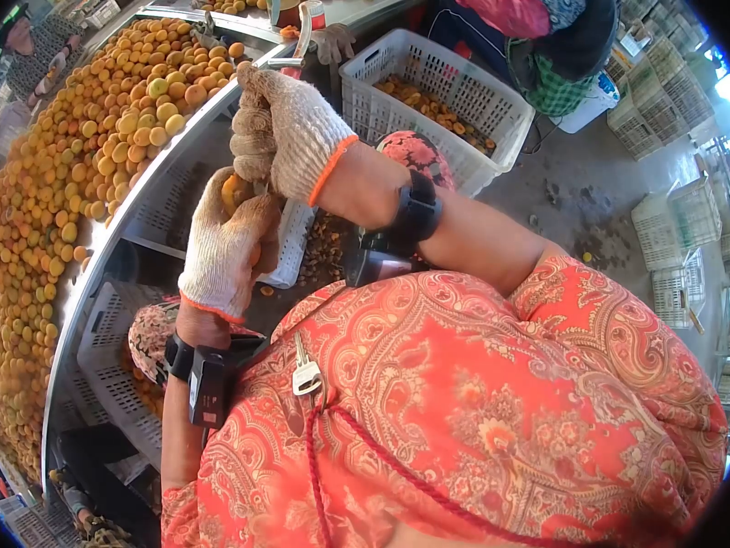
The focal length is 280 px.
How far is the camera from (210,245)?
186 millimetres

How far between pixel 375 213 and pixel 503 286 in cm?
12.7

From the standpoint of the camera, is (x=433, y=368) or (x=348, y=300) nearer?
(x=433, y=368)

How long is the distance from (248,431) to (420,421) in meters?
0.12

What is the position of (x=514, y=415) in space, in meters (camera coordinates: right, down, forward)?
(0.069, 0.064, 0.102)

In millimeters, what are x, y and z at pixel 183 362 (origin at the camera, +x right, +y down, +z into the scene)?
(-153, 76, 193)

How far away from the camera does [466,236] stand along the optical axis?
208mm

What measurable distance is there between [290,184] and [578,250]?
1190 mm

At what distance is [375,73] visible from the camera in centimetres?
76.5

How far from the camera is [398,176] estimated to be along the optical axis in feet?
0.63

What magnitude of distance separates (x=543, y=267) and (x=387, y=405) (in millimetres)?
175

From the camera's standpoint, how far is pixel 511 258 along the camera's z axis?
0.706ft

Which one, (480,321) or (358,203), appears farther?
(358,203)

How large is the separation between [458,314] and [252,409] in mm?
153

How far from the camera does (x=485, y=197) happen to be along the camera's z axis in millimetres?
902

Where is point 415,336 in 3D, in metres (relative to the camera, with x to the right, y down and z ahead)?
(0.028, 0.035, 0.153)

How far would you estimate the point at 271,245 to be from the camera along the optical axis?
9.36 inches

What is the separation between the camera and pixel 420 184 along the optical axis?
19.5 centimetres

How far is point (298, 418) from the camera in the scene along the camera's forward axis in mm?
162

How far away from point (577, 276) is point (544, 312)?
0.138ft
